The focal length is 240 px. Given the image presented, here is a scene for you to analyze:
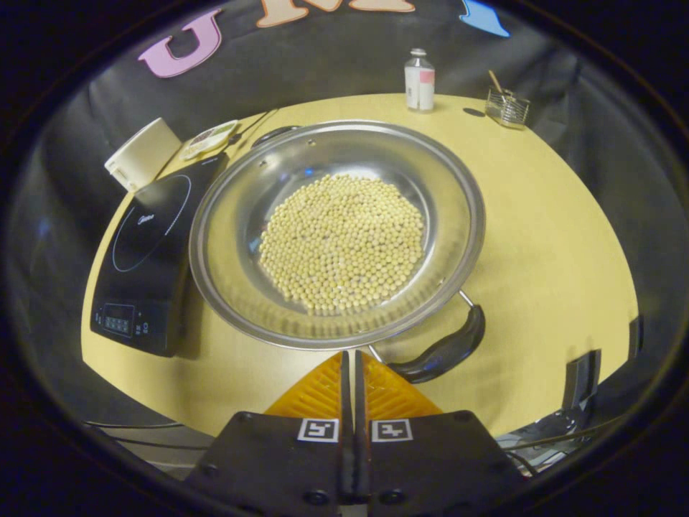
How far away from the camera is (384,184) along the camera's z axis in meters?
0.269

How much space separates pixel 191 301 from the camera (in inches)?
9.21

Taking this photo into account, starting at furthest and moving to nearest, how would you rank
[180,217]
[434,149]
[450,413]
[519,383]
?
[180,217] > [434,149] > [519,383] > [450,413]

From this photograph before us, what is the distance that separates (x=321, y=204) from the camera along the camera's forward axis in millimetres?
270

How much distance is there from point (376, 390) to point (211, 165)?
15.27 inches

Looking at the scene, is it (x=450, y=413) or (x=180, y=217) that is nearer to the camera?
(x=450, y=413)

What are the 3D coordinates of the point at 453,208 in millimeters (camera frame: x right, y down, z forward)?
(106, -56, 202)

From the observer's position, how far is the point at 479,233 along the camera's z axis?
0.522 feet

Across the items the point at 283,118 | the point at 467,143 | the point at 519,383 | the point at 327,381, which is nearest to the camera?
the point at 327,381

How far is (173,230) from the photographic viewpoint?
0.229m

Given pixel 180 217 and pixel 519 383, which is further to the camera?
pixel 180 217

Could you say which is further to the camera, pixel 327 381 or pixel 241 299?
pixel 241 299

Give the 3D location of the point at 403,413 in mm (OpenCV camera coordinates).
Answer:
(25, 75, 76)

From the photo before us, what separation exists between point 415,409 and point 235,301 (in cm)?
16.2

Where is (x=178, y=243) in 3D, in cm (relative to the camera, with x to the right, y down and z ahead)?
(-19.5, -2.1, 21.8)

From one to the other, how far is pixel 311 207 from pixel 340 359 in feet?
0.662

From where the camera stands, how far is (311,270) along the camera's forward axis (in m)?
0.234

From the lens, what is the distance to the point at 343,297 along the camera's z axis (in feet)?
0.704

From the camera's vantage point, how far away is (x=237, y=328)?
0.146 metres

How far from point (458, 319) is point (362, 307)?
9.2 cm

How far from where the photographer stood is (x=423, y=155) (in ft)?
0.720

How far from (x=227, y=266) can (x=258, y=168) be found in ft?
0.461

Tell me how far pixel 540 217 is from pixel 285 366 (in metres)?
0.374
